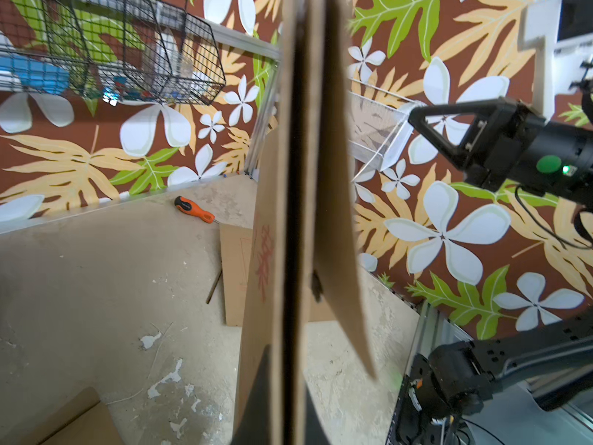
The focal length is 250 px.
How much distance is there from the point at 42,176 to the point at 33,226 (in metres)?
0.09

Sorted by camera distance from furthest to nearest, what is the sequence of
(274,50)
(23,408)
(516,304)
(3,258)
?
1. (274,50)
2. (516,304)
3. (3,258)
4. (23,408)

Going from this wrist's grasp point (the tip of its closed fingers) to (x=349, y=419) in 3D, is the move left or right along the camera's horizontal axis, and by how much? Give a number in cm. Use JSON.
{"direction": "right", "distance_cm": 9.4}

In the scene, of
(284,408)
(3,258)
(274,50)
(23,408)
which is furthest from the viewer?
(274,50)

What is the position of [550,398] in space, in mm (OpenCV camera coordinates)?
(575, 376, 611)

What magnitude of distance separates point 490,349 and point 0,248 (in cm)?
83.1

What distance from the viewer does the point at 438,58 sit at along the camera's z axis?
1.891 feet

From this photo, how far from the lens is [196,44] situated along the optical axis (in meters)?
0.55

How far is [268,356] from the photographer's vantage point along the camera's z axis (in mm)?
75

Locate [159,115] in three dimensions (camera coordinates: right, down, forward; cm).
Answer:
(-33.4, -24.3, 58.3)

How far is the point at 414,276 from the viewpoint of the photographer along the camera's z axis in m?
0.76

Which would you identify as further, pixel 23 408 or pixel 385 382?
pixel 385 382

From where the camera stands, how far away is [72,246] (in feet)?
1.48

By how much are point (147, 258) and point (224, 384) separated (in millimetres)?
281

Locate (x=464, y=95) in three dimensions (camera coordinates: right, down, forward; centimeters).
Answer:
(36.9, -26.2, 57.0)

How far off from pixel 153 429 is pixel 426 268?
2.306 feet

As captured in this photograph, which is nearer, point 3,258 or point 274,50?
point 3,258

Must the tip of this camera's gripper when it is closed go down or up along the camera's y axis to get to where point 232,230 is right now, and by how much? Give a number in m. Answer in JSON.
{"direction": "up", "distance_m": 0.030}

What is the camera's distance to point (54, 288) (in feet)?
1.27

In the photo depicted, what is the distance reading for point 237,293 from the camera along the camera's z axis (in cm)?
50.1

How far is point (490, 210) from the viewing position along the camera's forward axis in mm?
607

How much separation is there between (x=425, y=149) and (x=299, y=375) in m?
0.69

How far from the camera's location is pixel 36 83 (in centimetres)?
28.8

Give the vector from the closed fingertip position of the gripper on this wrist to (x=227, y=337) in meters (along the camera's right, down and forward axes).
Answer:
(-0.120, 0.145, 0.350)

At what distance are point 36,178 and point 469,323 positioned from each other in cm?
106.1

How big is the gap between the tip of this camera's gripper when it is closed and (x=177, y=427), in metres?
0.35

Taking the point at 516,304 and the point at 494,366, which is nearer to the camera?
the point at 494,366
